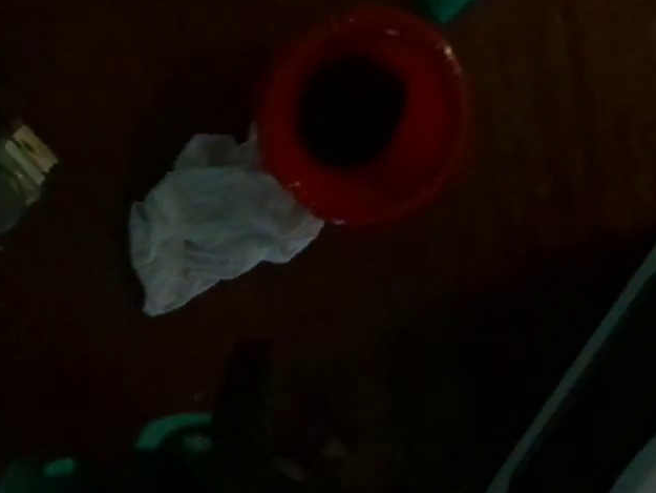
Query: Which is the closer of the two, the red bowl at pixel <427, 131> or the jar at pixel <25, 161>?
Result: Pretty sure it's the jar.
Query: What is the depth value of the spot at <203, 230>?
Result: It's roughly 0.567 metres from the lens.
Query: Compute the depth of the spot at <73, 246> in camera coordinates.
Result: It's 0.573 metres away.
Query: Where along the depth axis is the spot at <195, 70>, counting from the camera?
Result: Looks like 0.540 metres.
Query: How far into the scene is the spot at <583, 170>, counting from the camera?
Result: The depth is 0.621 metres.
Query: Work out how far the spot at <576, 41> is from the camera's viewpoint.
Result: It's 0.581 metres away.
Query: Tell me the distance from the viewpoint to the spot at <421, 228>.
Result: Its depth is about 0.613 metres.
